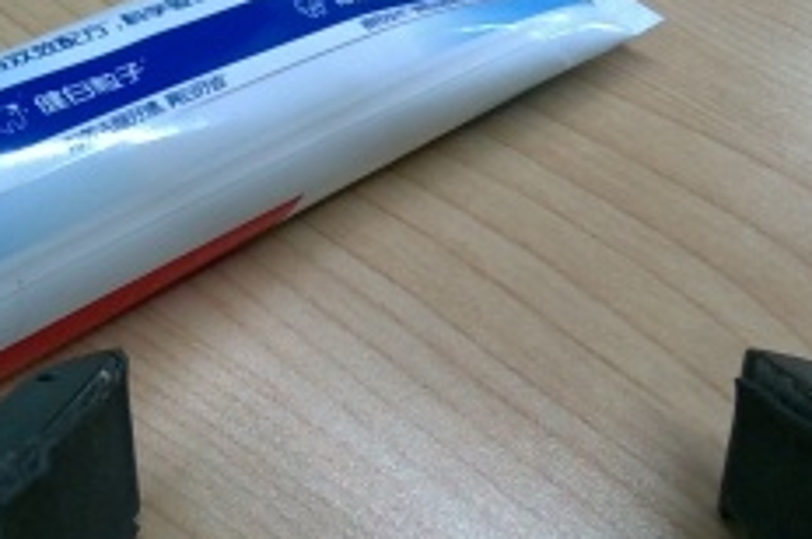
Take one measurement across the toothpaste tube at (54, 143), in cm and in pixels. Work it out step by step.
True size ≈ 3.7 cm
Edges: (5, 53), (139, 299)
Apparent size = √((139 - 5)² + (299 - 53)²) = 280 px
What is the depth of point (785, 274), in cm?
12.1
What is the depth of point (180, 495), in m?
0.105
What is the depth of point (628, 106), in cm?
13.9
